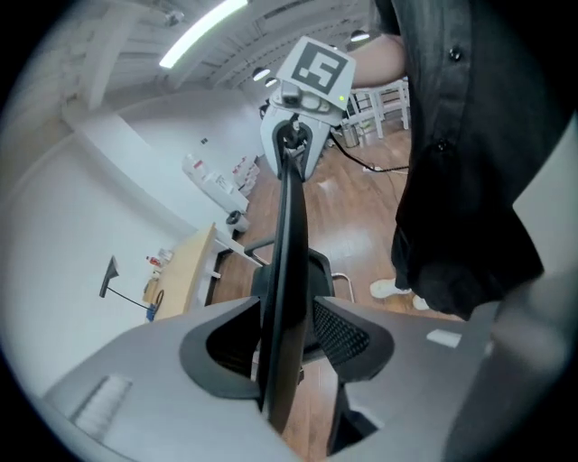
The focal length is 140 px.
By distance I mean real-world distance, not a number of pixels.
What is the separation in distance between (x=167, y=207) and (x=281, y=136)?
1.704 m

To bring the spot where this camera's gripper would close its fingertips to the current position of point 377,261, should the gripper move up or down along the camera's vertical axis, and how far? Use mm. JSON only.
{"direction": "down", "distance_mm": 187}

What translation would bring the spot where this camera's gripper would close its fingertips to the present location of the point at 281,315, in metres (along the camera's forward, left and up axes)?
(-0.018, 0.014, -0.011)

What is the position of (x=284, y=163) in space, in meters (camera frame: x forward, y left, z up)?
(0.203, 0.006, 0.105)

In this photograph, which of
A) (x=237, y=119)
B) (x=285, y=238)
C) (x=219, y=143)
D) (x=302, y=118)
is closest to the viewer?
(x=285, y=238)

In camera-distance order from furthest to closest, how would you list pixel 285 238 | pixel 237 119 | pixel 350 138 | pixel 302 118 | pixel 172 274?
pixel 237 119 → pixel 350 138 → pixel 172 274 → pixel 302 118 → pixel 285 238

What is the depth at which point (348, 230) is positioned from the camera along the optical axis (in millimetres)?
1174

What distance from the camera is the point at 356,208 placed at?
4.081 ft

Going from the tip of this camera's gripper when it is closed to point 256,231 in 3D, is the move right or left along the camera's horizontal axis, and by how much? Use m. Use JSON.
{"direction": "left", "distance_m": 0.467}

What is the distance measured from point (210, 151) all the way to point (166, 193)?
5.518 feet

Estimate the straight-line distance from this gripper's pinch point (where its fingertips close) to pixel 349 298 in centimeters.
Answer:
99.4

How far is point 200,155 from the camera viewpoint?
210.6 centimetres

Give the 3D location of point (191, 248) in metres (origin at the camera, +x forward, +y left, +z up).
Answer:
(0.883, 0.735, -0.144)

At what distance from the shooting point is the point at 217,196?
2065 mm

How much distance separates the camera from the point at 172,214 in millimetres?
1281

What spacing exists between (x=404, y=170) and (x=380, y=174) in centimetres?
27.0

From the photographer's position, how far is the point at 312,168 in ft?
0.642

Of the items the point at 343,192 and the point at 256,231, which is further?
the point at 256,231

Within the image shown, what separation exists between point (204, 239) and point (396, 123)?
3.232 meters

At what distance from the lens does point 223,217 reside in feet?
6.574

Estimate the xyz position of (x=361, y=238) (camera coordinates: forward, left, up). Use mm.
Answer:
(1065, -616, -78)

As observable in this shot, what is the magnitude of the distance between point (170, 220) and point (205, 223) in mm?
454

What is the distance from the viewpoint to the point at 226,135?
2933 mm

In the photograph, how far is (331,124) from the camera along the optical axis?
15.4cm

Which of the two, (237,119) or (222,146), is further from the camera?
(237,119)

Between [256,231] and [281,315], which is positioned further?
[256,231]

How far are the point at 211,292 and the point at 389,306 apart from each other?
203.5cm
